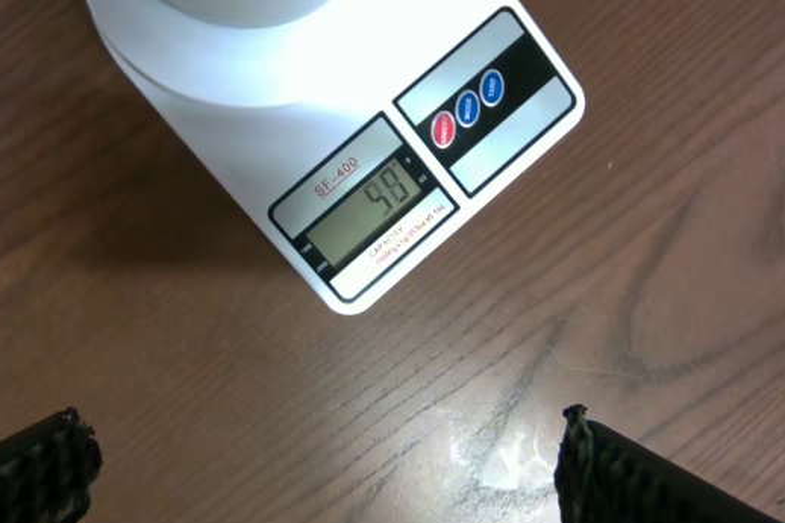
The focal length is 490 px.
> fingertips to the display, forward component along the tool axis only?
13.9 cm
> What left-right shift would put the TCP in line with the scale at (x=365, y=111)?
right by 1.5 cm
> How far does the hand need to go straight ahead to be even with the scale?
15.1 cm
> Which way is the display from the gripper, left or right?
right
